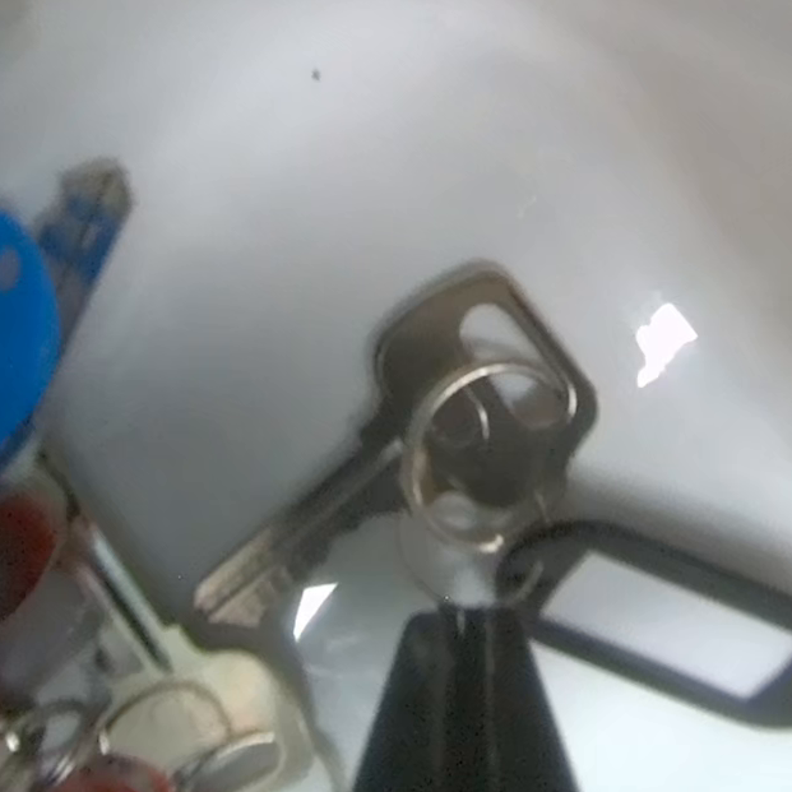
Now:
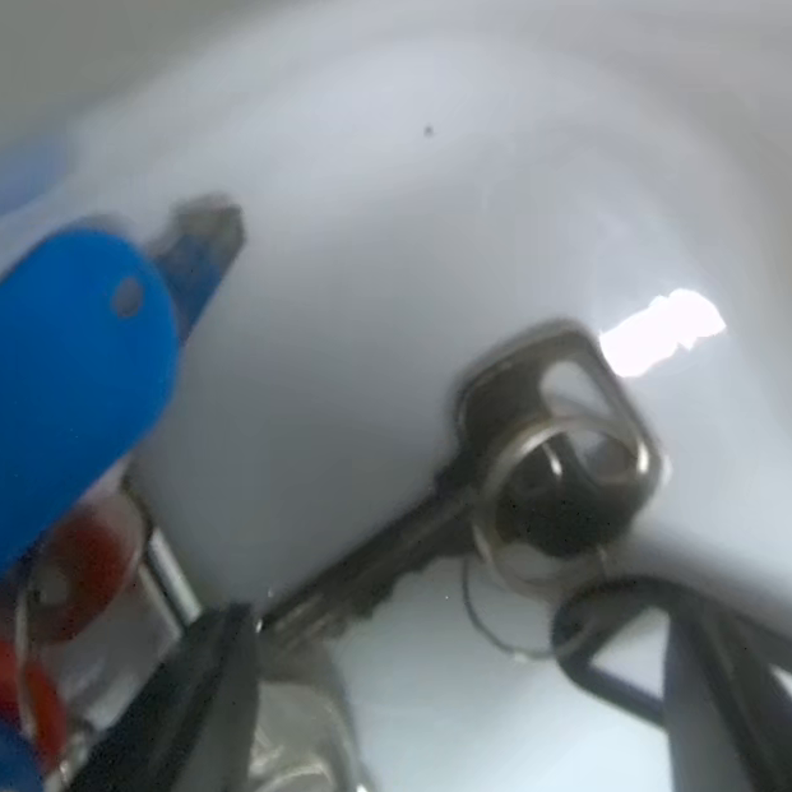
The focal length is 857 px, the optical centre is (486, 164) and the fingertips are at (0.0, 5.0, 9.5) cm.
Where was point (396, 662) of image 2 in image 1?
[342, 624]
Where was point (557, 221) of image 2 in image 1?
[470, 156]
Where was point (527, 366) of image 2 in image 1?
[445, 311]
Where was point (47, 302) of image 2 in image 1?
out of view
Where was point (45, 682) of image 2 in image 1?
out of view
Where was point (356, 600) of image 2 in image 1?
[289, 564]
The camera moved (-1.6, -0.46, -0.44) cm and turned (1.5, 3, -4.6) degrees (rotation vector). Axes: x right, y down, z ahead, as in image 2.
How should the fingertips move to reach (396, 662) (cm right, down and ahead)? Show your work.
Match in image 1: (342, 624)
Lens distortion: small
Without the rotation = (342, 624) rotated by (-1.5, -3, 4.6) degrees = (255, 644)
Shift in x = 255 - 396 = -141 px
Pixels from centre = 255 - 486 = -231 px
Depth = (focal length · move right - pixels from centre · move ahead) / shift = (857 · (-1.6) - (-231) · (-0.44)) / (-141) = (-1371.2 - 101.64) / (-141) = -1472.84 / (-141) = 10.4 cm
Right of the camera ≈ -1.1 cm
Down from the camera ≈ 5.7 cm
Offset = (right, down, depth) - fingertips = (-1.1, 5.7, 10.4) - (0.0, 5.0, 9.5) = (-1.1, 0.7, 0.9) cm
Between the fingers? maybe
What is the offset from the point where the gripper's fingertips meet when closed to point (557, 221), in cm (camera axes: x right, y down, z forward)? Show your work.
Match in image 1: (470, 156)
Lens distortion: small
Without the rotation = (470, 156) rotated by (-1.5, -3, 4.6) degrees = (425, 175)
Shift in x = 425 - 557 = -132 px
Pixels from centre = 425 - 486 = -61 px
Depth = (focal length · move right - pixels from centre · move ahead) / shift = (857 · (-1.6) - (-61) · (-0.44)) / (-132) = (-1371.2 - 26.84) / (-132) = -1398.04 / (-132) = 10.6 cm
Right of the camera = (x - centre x) · depth / focal length = (557 - 486) · 10.6 / 857 = 0.9 cm
Down from the camera = (y - centre y) · depth / focal length = (221 - 164) · 10.6 / 857 = 0.7 cm
Offset = (right, down, depth) - fingertips = (0.9, 0.7, 10.6) - (0.0, 5.0, 9.5) = (0.9, -4.3, 1.1) cm
Between the fingers? no
